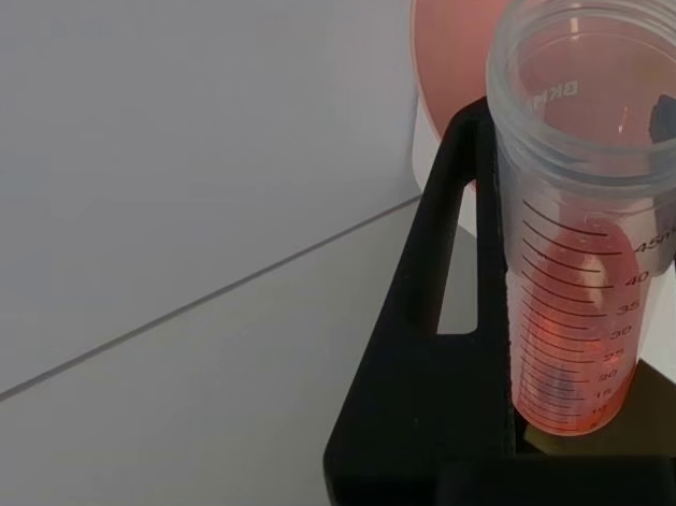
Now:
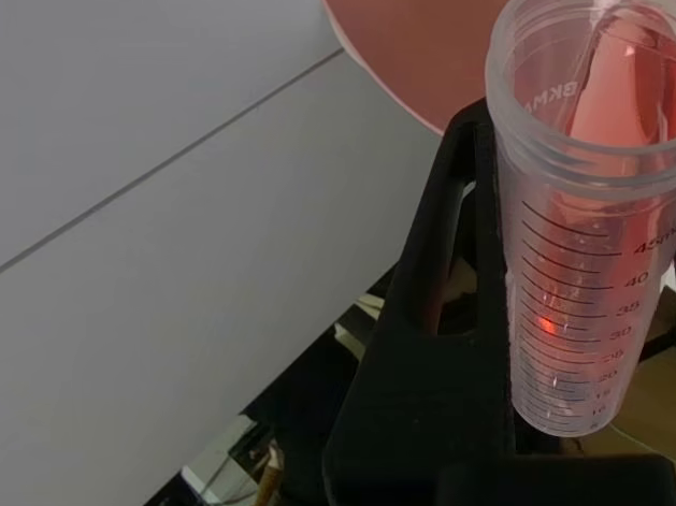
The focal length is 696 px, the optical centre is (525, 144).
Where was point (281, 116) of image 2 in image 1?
[356, 255]
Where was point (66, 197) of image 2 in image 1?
[164, 293]
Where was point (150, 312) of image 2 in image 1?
[203, 446]
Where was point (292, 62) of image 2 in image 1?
[375, 202]
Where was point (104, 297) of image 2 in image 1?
[168, 415]
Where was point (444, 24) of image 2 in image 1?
hidden
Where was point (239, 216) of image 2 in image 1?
[302, 355]
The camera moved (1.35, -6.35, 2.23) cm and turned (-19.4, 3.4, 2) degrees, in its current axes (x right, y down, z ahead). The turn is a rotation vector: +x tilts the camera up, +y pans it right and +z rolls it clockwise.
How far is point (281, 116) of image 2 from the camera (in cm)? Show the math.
In image 1: (356, 255)
Lens distortion: small
Without the rotation = (356, 255) rotated by (19.4, -3.4, -2) degrees = (311, 24)
Disparity in y = 24 − 116 = -92 px
Pixels from centre = 24 − 144 = -120 px
Depth = (focal length × move down − pixels from centre × move ahead) / disparity = (696 × (-6.35) − (-120) × 2.23) / (-92) = (-4419.6 − (-267.6)) / (-92) = -4152 / (-92) = 45.1 cm
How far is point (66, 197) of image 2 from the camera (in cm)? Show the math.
In image 1: (164, 293)
Lens distortion: small
Without the rotation = (164, 293) rotated by (19.4, -3.4, -2) degrees = (118, 69)
Disparity in y = 69 − 197 = -128 px
Pixels from centre = 69 − 144 = -75 px
Depth = (focal length × move down − pixels from centre × move ahead) / disparity = (696 × (-6.35) − (-75) × 2.23) / (-128) = (-4419.6 − (-167.25)) / (-128) = -4252.35 / (-128) = 33.2 cm
